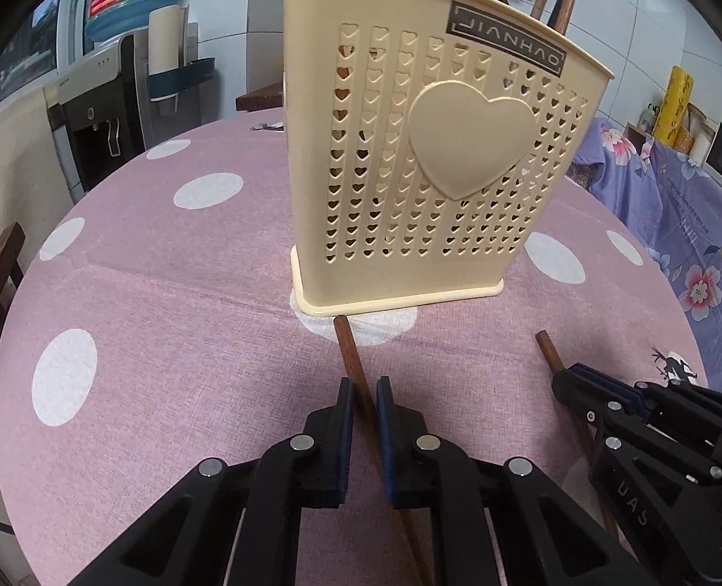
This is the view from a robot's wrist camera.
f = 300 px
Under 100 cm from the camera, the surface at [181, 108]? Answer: yes
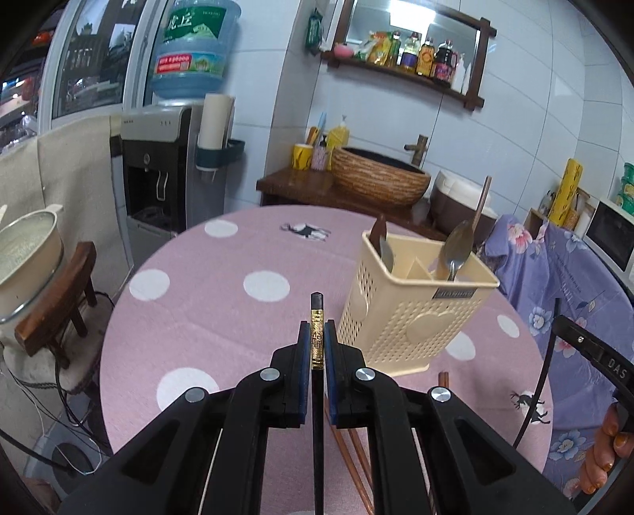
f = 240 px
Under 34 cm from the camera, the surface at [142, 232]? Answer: no
